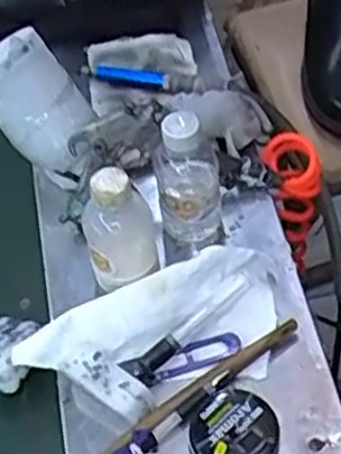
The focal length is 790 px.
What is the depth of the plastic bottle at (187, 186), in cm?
70.4
